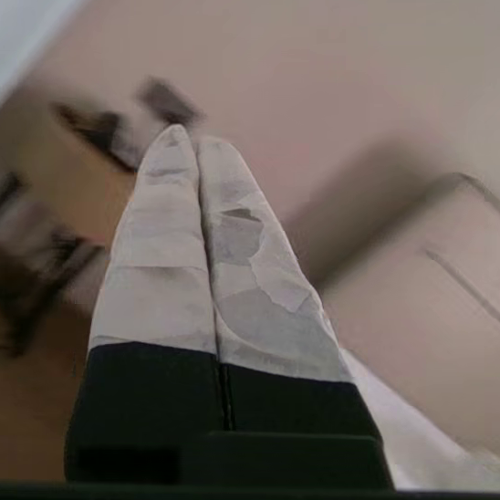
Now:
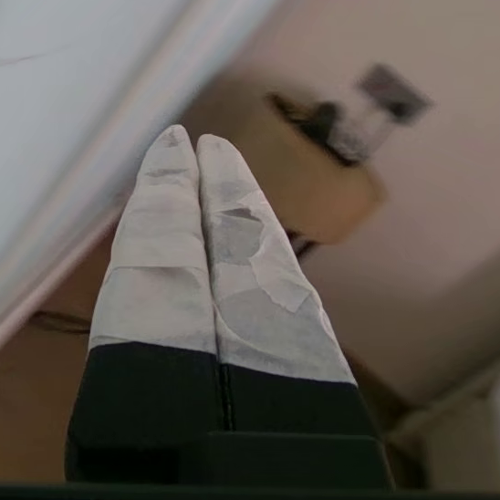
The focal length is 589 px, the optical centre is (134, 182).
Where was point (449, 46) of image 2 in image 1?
[213, 64]
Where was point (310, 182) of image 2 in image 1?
[96, 188]
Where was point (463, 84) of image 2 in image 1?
[225, 98]
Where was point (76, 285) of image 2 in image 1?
out of view
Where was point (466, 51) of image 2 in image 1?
[227, 69]
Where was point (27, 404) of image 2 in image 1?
out of view
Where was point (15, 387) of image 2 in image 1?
out of view
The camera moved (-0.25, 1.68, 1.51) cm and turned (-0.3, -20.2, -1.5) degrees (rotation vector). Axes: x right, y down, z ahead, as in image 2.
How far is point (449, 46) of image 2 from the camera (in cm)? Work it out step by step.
Same point in image 1: (213, 64)
Lens distortion: small
Without the rotation = (213, 64) rotated by (0.3, 20.2, 1.5) degrees = (449, 51)
Shift in y = 51 - 46 = 5 px, too small to triangulate
Depth ≈ 169.0 cm
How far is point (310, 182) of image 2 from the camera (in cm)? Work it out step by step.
Same point in image 1: (96, 188)
Lens distortion: small
Without the rotation = (96, 188) rotated by (0.3, 20.2, 1.5) degrees = (308, 187)
Shift in y = 187 - 182 = 5 px, too small to triangulate
Depth ≈ 160.2 cm
